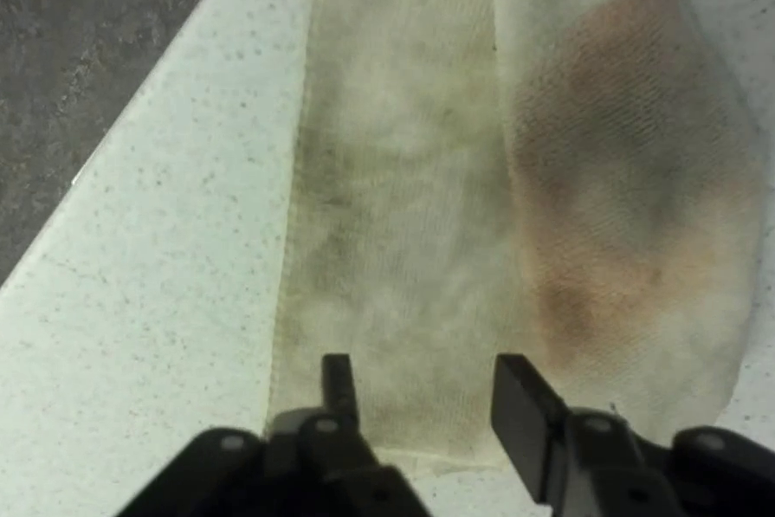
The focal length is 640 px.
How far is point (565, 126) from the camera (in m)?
0.215
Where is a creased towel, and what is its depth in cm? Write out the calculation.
Location: (530, 176)
Edges: (287, 237), (758, 237)
Size in pixels = 758 - 287 = 471 px
Actual size ≈ 17.3 cm
Depth = focal length · actual size / size in pixels = 640 · 17.3 / 471 = 23.5 cm
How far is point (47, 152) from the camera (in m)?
1.180
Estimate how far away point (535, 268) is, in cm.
23.7
